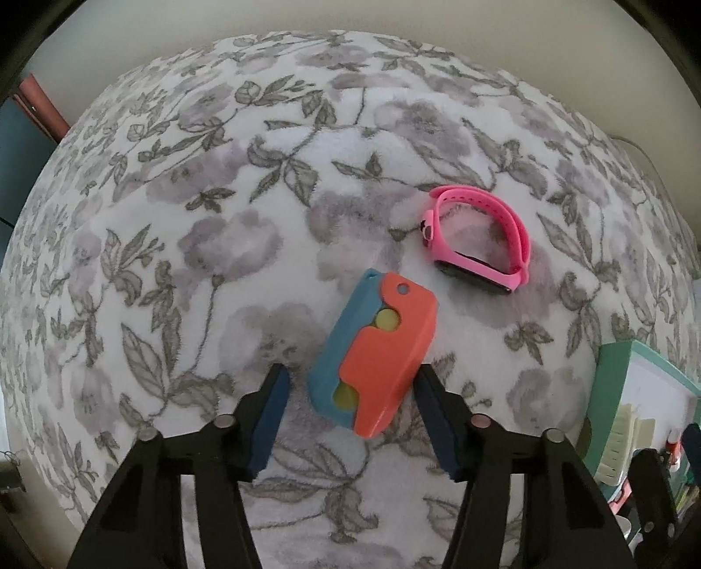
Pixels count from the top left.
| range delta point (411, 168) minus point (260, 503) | 3.8 centimeters. |
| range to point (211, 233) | 14.8 centimeters. |
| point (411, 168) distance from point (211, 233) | 13.1 centimeters. |
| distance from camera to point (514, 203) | 14.8 centimeters. |
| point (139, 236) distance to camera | 15.0 centimeters. |
